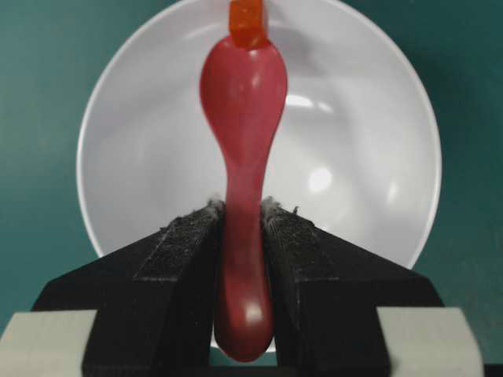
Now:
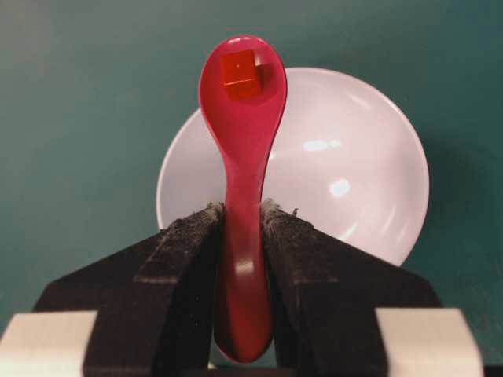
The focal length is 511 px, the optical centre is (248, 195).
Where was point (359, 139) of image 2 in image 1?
[350, 83]
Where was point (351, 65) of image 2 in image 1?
out of view
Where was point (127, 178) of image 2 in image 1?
[43, 100]
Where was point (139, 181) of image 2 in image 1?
[59, 106]
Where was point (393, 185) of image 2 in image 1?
[389, 160]
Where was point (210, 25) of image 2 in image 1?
out of view
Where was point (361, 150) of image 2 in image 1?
[351, 97]
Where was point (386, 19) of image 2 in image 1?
out of view
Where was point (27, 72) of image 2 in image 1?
out of view
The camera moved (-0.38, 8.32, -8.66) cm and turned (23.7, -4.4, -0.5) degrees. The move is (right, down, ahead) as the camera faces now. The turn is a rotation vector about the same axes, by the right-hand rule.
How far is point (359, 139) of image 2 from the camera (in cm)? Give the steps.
Same point in image 1: (350, 83)
Lens distortion: small
Without the rotation = (350, 83) rotated by (-23.7, 4.4, 0.5) degrees = (392, 299)
Shift in y = 299 - 139 = 160 px
Pixels from centre = 299 - 195 = 104 px
Depth = (focal length × move down - pixels from centre × move ahead) / shift = (511 × 8.32 - 104 × (-8.66)) / 160 = (4251.52 - (-900.64)) / 160 = 5152.16 / 160 = 32.2 cm
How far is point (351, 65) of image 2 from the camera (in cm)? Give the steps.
Same point in image 1: out of view, so can't triangulate
Estimated depth ≈ 38.6 cm
